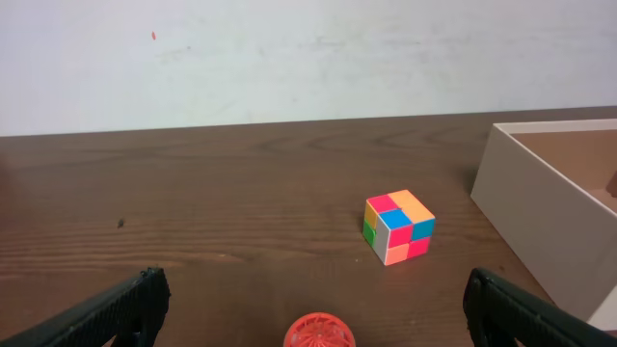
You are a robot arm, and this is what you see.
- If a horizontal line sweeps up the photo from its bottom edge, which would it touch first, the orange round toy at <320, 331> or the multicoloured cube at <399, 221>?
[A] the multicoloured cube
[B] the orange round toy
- B
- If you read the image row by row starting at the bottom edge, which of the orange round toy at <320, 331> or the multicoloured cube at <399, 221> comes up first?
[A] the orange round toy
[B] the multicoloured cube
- A
